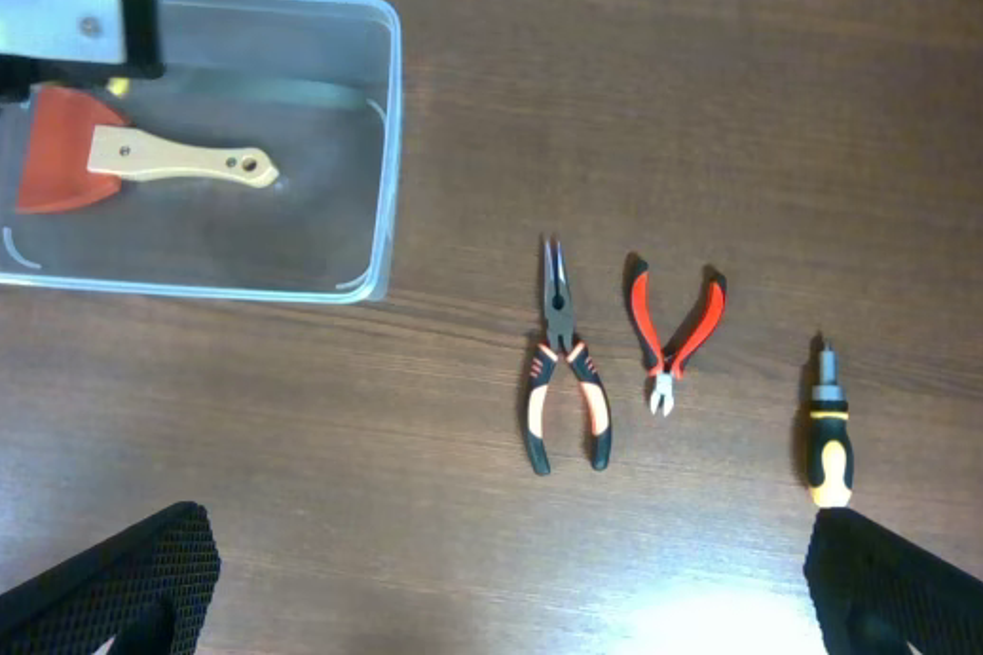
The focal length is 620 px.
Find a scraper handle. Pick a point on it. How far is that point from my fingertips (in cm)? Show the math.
Where the fingertips would meet: at (509, 537), depth ~ 9.5 cm
Scraper handle: at (133, 154), depth ~ 43.4 cm
Forward = object depth - fingertip depth = 43.4 - 9.5 = 33.9 cm
Right of the fingertips ~ -26.7 cm
Down from the fingertips ~ -14.6 cm
Straight-line distance = sqrt(forward**2 + right**2 + down**2) = sqrt(33.9**2 + (-26.7)**2 + (-14.6)**2) = 45.6 cm
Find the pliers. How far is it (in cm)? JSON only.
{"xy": [564, 342], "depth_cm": 44.3}
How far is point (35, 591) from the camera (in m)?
0.065
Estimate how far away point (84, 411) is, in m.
0.436
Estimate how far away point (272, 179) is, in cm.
45.2
